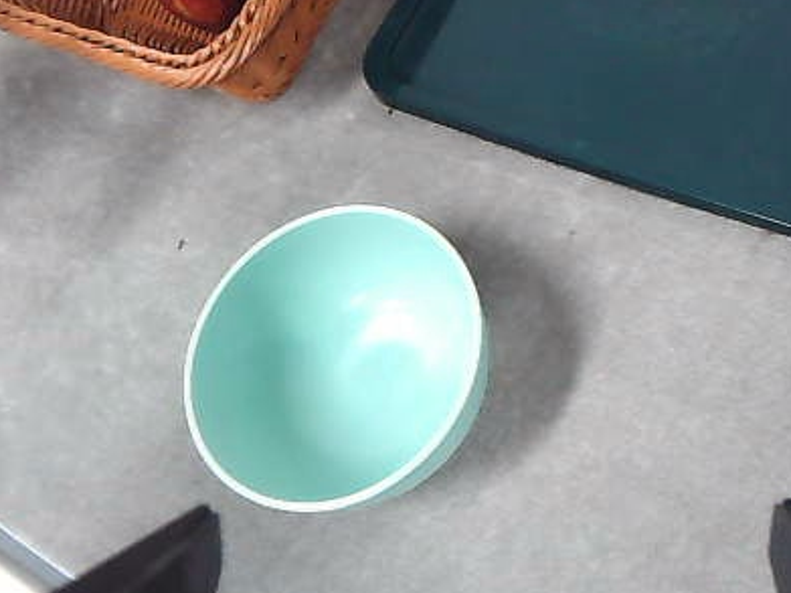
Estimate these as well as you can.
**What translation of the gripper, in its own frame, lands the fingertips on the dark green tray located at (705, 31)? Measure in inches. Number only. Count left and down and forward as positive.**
-3.6, -1.7, 12.4

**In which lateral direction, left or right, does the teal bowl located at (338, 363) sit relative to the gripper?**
left

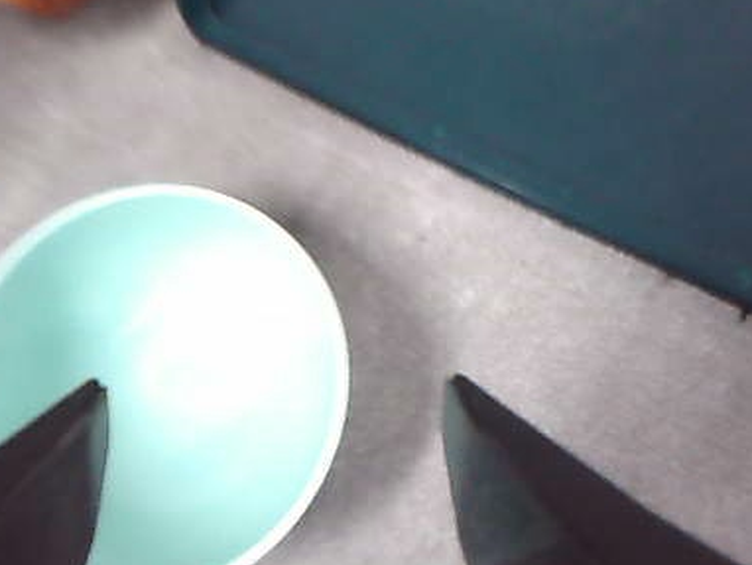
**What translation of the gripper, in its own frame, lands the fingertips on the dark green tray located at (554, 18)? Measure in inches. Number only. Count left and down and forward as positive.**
-4.1, -0.5, 9.0

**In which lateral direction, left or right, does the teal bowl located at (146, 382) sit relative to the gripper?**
left

